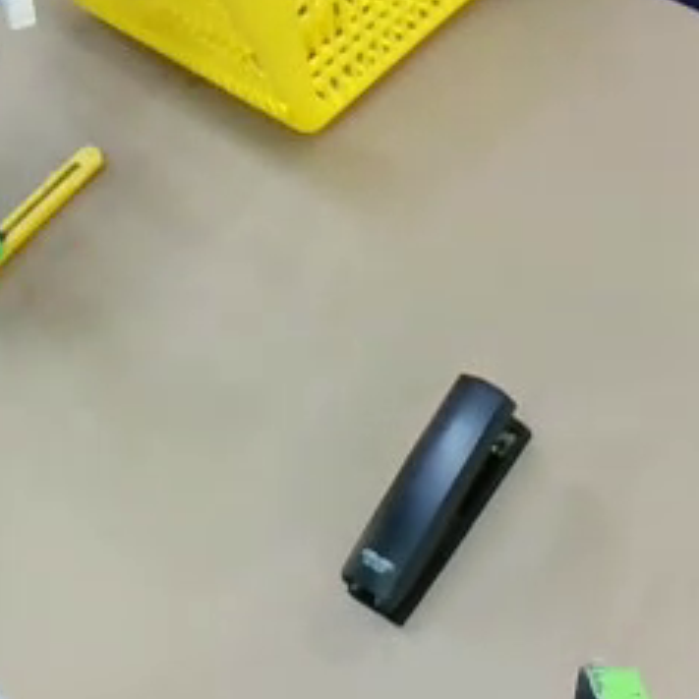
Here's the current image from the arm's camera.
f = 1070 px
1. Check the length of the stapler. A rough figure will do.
Around 12cm.
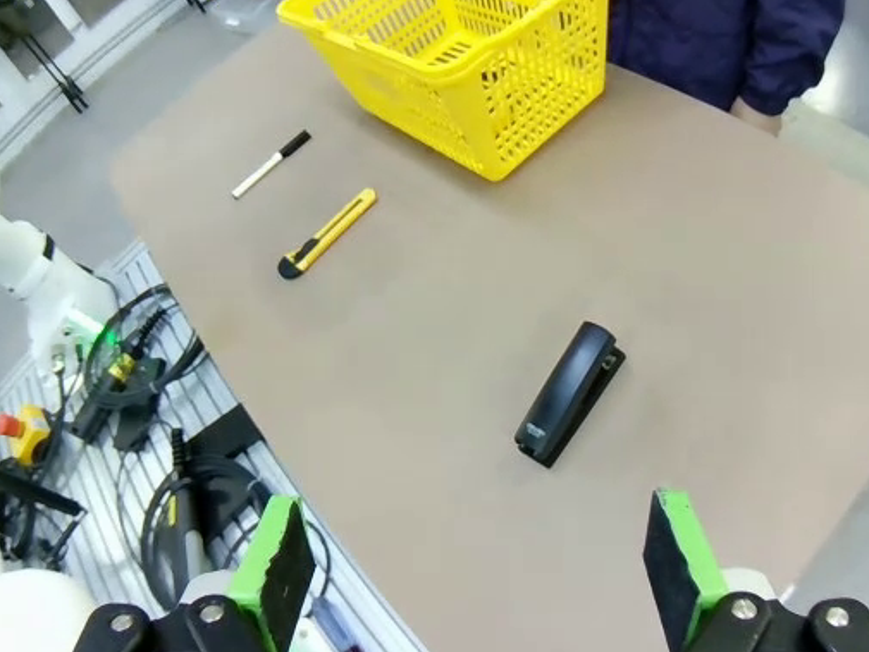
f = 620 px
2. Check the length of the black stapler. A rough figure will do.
Around 12cm.
